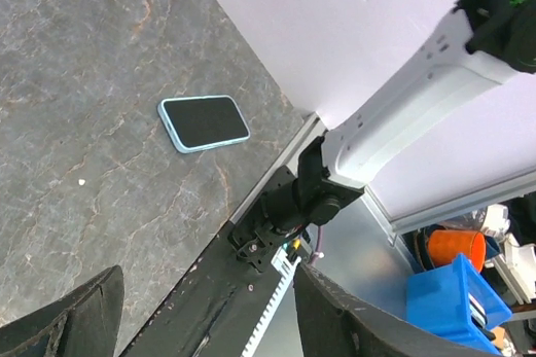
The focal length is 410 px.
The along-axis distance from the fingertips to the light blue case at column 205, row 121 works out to 385 mm.
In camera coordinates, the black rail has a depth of 435 mm.
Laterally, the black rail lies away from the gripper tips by 26 mm left.
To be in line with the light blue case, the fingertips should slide 8 mm left.
